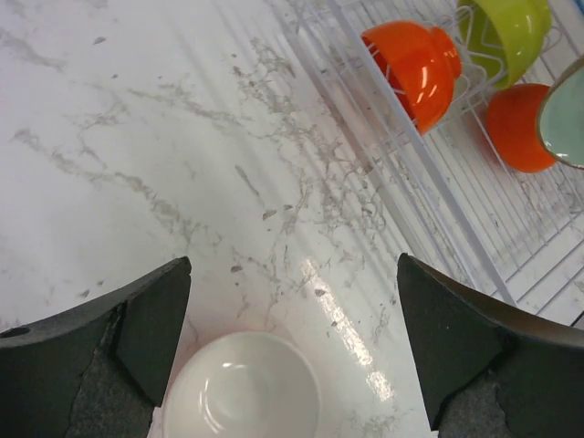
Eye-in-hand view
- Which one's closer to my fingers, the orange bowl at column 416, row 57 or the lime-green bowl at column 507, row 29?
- The orange bowl.
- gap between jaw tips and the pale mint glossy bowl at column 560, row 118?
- 10.8 in.
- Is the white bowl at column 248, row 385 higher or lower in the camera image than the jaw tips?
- Lower.
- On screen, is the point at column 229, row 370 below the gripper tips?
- Yes.
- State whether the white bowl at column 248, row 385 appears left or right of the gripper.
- Left.
